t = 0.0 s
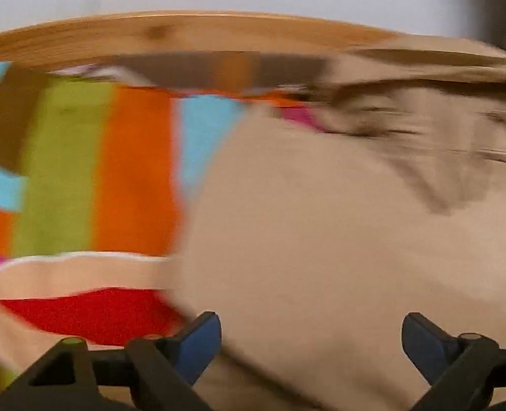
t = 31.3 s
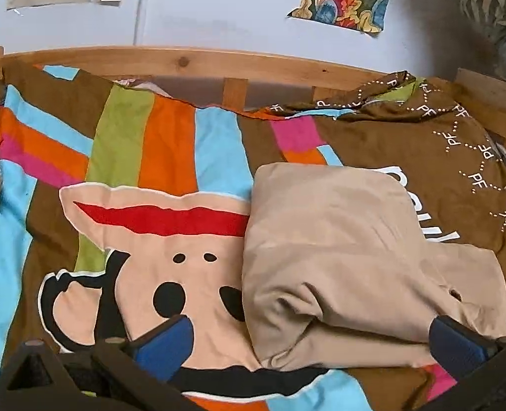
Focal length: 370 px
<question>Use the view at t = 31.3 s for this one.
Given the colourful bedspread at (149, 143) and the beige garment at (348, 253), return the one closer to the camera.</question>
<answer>The beige garment.</answer>
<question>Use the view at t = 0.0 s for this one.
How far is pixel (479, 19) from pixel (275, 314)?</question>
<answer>28 inches.</answer>
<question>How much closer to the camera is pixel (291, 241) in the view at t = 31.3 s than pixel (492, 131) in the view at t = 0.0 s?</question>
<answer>2 inches.</answer>
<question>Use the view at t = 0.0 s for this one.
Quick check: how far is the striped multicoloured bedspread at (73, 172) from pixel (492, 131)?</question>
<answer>19 inches.</answer>
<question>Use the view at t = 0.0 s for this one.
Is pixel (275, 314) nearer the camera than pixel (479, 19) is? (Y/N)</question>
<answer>Y.</answer>
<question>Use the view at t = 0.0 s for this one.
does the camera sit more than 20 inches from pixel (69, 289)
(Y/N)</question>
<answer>N.</answer>
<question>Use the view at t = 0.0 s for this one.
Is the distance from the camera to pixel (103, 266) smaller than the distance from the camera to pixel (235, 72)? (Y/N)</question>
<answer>Y.</answer>
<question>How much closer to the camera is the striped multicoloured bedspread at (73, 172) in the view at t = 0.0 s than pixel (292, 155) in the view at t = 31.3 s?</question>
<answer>11 inches.</answer>
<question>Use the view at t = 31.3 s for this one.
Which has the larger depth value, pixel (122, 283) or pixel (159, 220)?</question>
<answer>Pixel (159, 220).</answer>
